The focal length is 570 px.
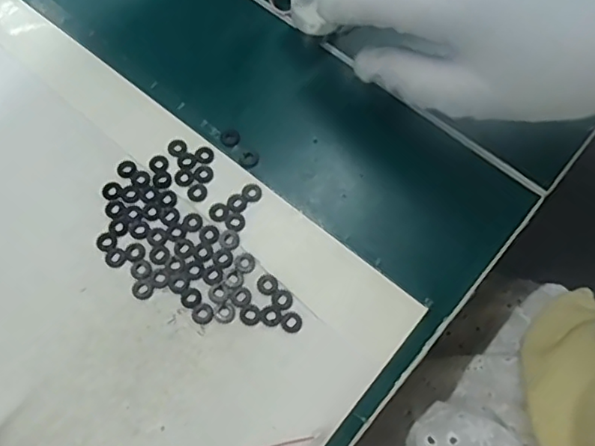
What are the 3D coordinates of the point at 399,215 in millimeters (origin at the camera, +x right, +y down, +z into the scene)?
(55, -4, 314)

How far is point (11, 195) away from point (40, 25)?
0.373 feet

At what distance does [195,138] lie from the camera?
1.052 feet

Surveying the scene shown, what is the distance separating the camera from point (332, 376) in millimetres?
273

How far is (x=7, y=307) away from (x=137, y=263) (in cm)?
6.9

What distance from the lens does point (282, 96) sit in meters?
0.336

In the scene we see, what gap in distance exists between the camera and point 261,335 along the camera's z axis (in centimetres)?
27.9

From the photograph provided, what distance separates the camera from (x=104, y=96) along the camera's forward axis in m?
0.330

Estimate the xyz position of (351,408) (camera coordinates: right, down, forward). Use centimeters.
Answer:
(2.5, 8.7, 26.8)

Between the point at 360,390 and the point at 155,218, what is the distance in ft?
0.446

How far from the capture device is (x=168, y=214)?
30.2 cm

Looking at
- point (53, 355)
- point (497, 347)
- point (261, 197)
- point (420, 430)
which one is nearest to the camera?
point (53, 355)

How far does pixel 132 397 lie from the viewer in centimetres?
26.4

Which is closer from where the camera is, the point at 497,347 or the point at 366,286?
the point at 366,286

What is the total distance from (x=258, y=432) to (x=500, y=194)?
7.19 inches

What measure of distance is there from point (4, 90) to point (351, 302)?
9.23 inches

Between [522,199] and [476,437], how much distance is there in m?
0.137

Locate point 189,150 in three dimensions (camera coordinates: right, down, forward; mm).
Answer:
(-60, -40, 317)

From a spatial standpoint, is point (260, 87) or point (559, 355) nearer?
point (260, 87)

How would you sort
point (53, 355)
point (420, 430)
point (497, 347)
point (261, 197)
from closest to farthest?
point (53, 355), point (261, 197), point (420, 430), point (497, 347)

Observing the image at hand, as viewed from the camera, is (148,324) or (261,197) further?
(261,197)

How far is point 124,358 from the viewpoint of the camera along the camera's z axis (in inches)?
10.68

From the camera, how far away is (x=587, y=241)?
0.580m
